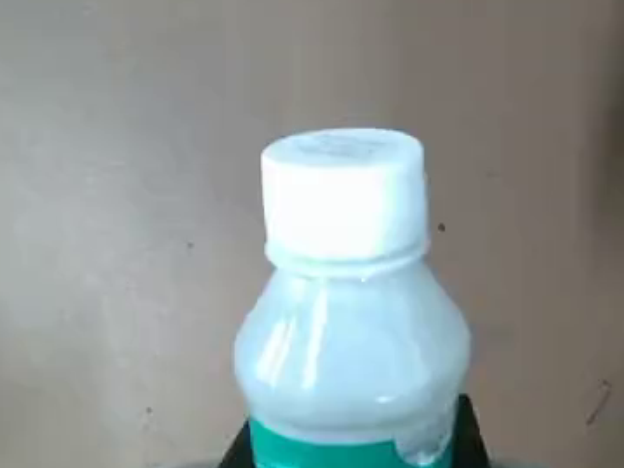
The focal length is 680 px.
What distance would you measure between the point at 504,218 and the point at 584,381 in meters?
0.08

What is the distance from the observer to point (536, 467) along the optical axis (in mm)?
279

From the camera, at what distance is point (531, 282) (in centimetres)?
25.7

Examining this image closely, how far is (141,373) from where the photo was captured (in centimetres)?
31.0

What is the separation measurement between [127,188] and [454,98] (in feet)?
0.45

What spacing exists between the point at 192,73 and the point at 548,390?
7.48 inches

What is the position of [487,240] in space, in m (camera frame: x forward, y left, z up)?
(0.256, -0.068, -0.003)

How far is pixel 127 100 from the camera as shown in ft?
0.90

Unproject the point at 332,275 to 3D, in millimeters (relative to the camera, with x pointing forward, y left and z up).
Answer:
(111, -4, -7)

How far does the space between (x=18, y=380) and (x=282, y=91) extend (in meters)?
0.18

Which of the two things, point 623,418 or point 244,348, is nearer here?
point 244,348

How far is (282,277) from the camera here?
0.12 metres

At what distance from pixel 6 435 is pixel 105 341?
0.07 metres

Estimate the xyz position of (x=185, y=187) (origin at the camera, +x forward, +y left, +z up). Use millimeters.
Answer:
(279, 50, 19)

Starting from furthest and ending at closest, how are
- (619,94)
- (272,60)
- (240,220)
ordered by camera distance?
(240,220), (272,60), (619,94)

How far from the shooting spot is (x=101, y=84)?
0.28 meters

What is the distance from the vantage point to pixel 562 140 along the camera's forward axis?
0.24 metres

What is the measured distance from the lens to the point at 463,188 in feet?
0.83

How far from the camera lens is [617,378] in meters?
0.26

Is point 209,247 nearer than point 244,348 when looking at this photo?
No

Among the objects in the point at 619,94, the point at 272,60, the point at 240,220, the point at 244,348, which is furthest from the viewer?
the point at 240,220

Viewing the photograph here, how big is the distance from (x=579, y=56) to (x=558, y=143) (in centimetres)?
3.3

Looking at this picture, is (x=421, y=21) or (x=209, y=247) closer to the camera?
(x=421, y=21)
